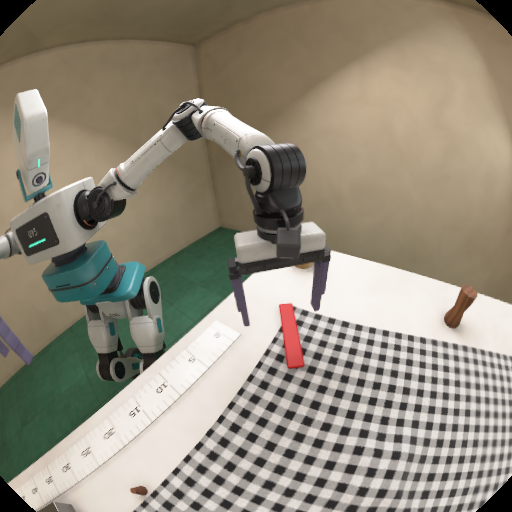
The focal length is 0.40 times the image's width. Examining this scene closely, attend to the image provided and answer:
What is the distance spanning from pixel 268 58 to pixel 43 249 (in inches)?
84.94

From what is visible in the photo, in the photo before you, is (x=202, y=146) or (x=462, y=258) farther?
(x=202, y=146)

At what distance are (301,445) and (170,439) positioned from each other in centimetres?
22.7

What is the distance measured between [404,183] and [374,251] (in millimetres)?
704

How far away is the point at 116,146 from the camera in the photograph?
4.544ft

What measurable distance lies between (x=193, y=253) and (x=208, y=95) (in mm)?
1915

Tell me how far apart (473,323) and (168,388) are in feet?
2.594

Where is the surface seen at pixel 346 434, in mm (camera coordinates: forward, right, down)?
(220, 150, 296)

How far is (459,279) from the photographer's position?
1.208 m

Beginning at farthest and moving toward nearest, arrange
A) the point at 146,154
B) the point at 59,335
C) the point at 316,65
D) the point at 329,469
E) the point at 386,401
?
1. the point at 59,335
2. the point at 316,65
3. the point at 146,154
4. the point at 386,401
5. the point at 329,469

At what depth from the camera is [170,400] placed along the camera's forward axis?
30.1 centimetres

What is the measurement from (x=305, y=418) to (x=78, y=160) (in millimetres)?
2132

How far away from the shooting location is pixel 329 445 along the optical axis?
21.1 cm

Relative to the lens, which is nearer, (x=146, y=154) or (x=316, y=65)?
(x=146, y=154)

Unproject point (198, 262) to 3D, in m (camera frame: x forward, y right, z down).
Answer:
(2.105, -0.612, 0.069)

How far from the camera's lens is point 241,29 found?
3.726 ft

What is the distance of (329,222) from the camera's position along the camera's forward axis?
185.6 centimetres

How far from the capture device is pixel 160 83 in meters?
1.438

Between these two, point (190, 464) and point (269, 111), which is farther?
point (269, 111)

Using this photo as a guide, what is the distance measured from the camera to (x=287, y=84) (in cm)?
134.3

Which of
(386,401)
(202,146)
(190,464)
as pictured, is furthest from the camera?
(202,146)

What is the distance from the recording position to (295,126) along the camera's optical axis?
60.91 inches

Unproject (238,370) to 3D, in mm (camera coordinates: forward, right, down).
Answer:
(363, -35, 230)
